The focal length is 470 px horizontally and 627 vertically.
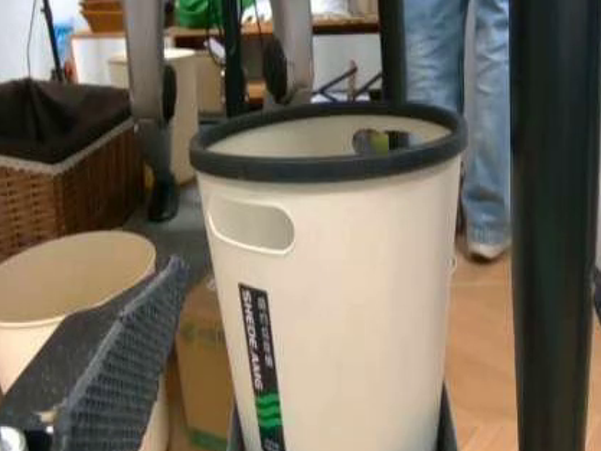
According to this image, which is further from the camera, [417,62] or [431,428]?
[417,62]

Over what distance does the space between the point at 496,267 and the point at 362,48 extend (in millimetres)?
1263

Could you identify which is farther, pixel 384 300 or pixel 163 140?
pixel 163 140

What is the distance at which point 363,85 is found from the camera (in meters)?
2.136

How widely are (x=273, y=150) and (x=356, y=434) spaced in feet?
0.736

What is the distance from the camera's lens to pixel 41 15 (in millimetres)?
2501

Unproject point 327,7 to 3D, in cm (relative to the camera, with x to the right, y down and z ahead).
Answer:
(13.8, -78.7, 231.1)

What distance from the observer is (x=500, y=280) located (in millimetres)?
1059

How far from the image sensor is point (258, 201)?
0.301 meters

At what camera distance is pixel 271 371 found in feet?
1.122

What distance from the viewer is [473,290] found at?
1036 millimetres

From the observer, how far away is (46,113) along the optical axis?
4.151ft

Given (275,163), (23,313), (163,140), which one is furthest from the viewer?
(163,140)

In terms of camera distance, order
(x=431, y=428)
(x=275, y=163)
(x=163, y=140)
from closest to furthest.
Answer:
1. (x=275, y=163)
2. (x=431, y=428)
3. (x=163, y=140)

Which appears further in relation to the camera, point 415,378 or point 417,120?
point 417,120

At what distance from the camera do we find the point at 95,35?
221.9 cm

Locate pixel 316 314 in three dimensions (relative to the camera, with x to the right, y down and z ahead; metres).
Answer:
(0.011, 0.045, 0.314)

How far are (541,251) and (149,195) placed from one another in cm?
117.5

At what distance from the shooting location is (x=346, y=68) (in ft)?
7.110

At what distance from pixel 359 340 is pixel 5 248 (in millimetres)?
893

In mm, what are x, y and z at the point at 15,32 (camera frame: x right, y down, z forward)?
(-1445, -731, 2536)

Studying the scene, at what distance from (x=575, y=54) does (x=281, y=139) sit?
29.2 centimetres

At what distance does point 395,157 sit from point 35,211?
2.801ft
